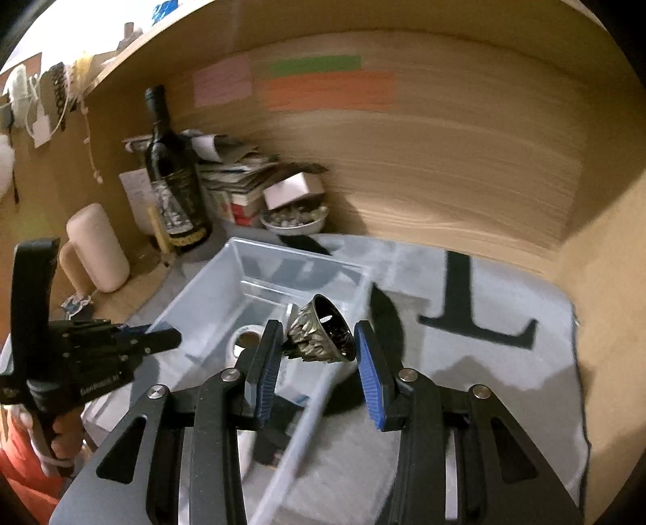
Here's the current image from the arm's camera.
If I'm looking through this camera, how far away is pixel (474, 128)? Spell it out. twenty-five centimetres
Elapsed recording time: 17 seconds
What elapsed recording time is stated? 17 seconds
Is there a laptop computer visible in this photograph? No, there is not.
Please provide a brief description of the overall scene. A black gripper with blue pads holds an ornate metal cup near a clear plastic container on a grey cloth printed with dark markings. Behind it are a dark bottle, a stack of papers or books, and a bowl of small items against a wooden surface. A second black gripper, with a person's hand near it, is visible on the left.
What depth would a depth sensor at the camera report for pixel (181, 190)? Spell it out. twenty-nine centimetres
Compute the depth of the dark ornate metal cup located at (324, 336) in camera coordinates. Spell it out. eleven centimetres
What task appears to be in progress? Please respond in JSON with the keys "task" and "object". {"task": "moving an object held in the gripper above or near a plastic container", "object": "ornate metal cup"}
